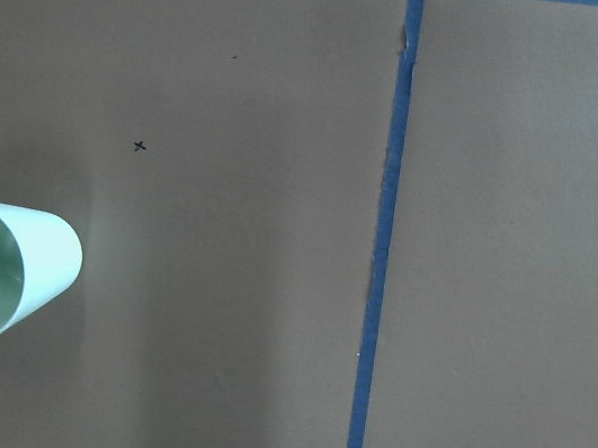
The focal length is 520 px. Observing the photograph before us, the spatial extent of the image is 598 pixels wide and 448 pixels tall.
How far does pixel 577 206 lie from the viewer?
32.5 cm

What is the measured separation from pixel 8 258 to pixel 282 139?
0.651ft

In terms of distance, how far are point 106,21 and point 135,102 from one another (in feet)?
0.182

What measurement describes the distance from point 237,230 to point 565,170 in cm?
20.9

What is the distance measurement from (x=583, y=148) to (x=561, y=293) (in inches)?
3.58

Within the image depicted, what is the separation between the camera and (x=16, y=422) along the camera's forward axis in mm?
355

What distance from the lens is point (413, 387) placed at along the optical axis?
13.27 inches

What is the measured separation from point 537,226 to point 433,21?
0.469ft

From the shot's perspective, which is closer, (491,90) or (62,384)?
(491,90)

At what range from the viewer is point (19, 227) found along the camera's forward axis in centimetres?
27.1

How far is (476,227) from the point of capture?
32.9 centimetres

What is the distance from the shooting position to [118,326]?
0.347 meters

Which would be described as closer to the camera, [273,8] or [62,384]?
[273,8]

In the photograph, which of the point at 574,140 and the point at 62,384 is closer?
the point at 574,140

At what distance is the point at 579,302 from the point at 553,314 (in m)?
0.017

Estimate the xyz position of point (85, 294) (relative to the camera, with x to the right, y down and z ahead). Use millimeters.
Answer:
(-144, 47, 347)

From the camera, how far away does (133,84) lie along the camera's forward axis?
1.106 feet

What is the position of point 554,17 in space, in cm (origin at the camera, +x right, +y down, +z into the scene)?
(15.6, -12.6, 31.9)

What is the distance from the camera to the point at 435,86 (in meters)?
0.326

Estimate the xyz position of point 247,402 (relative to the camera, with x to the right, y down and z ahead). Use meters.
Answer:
(-0.034, 0.118, 0.344)

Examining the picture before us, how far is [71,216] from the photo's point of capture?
0.345 metres
